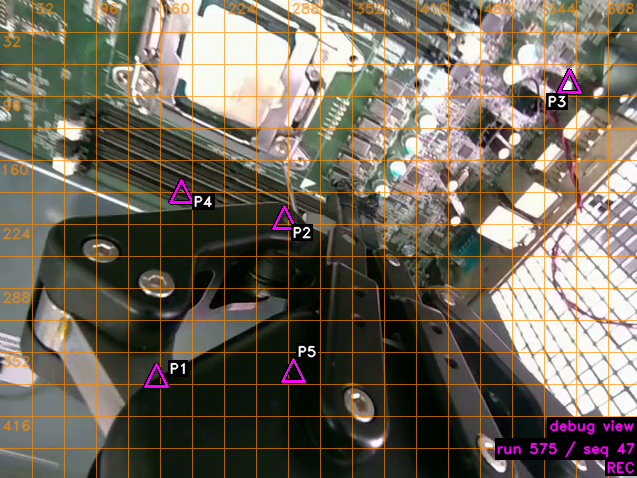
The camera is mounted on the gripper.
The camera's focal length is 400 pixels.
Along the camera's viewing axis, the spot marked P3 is 180 millimetres out.
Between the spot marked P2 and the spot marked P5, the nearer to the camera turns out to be the spot marked P5.
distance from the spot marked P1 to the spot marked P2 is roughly 56 millimetres
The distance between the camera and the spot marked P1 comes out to 67 millimetres.
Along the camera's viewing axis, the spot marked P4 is 218 millimetres out.
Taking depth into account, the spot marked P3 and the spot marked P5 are 188 millimetres apart.
